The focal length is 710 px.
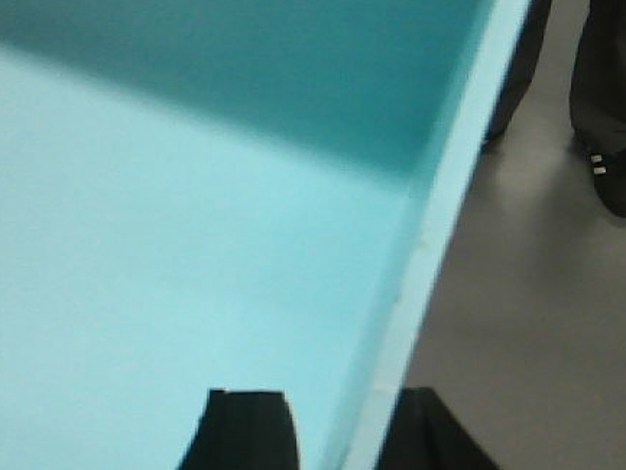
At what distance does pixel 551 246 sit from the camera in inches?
55.27

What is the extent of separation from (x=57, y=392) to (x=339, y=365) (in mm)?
82

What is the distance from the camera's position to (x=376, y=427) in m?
0.095

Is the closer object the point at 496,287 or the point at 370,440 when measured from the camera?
the point at 370,440

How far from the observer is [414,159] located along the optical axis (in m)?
0.212

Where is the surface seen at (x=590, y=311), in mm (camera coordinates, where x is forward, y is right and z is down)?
(1336, 519, 144)

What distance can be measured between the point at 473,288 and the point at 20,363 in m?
1.195

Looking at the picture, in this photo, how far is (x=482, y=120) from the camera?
0.402 ft

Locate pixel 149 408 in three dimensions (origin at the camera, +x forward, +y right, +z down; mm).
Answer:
(206, -47, 50)

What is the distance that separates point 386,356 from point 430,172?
0.134 feet

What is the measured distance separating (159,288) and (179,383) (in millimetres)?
29

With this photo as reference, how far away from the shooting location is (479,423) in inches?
48.01

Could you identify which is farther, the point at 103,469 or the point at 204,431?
the point at 103,469

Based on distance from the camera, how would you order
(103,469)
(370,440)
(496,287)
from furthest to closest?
(496,287)
(103,469)
(370,440)

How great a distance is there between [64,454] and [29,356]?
30mm

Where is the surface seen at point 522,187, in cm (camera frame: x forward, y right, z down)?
(147.0, 43.1, -9.8)

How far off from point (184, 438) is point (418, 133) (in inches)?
4.44

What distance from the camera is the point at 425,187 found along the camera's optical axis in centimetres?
13.0

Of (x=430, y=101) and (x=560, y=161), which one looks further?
(x=560, y=161)

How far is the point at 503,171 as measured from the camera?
1508 mm

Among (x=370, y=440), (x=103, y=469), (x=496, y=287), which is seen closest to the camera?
(x=370, y=440)

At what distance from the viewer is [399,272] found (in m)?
0.118

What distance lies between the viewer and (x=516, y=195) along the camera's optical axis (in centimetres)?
145.7
